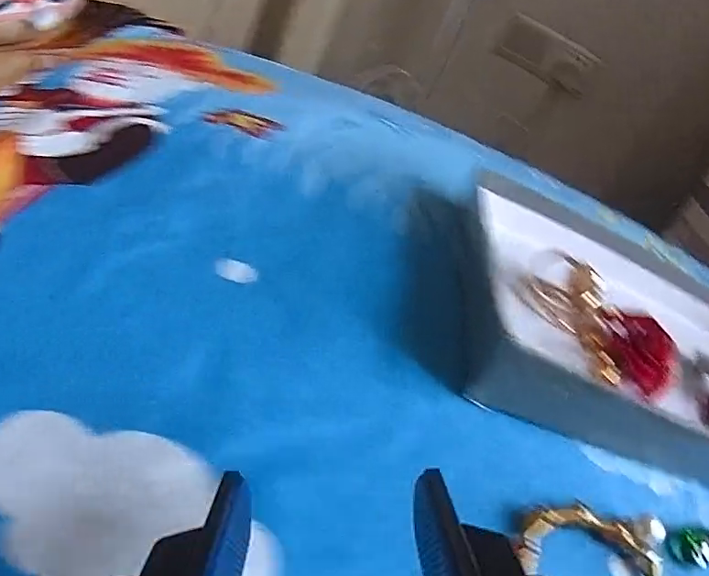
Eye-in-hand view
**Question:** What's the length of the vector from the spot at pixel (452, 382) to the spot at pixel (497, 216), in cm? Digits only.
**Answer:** 15.8

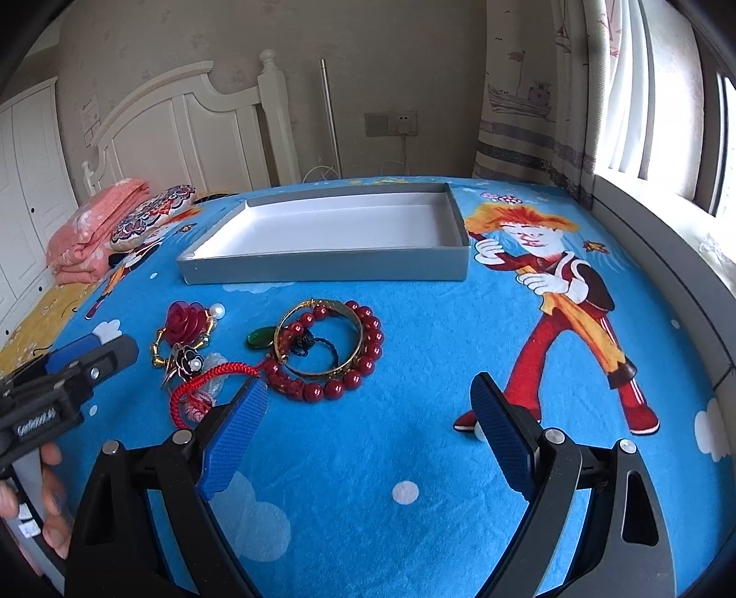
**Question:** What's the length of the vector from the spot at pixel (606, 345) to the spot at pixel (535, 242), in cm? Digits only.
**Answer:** 15.1

